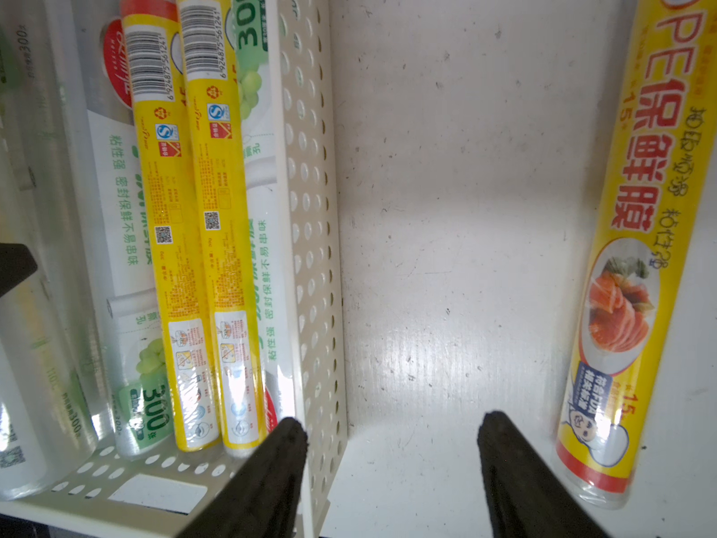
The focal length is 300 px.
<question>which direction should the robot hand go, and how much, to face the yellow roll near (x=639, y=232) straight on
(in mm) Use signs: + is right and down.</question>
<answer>[+122, -35]</answer>
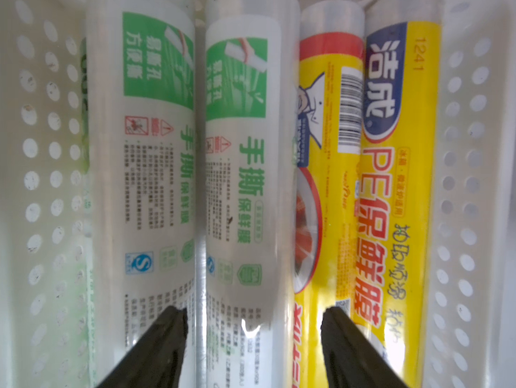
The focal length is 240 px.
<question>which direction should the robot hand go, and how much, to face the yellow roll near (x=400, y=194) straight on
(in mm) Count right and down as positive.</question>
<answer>[+81, -25]</answer>
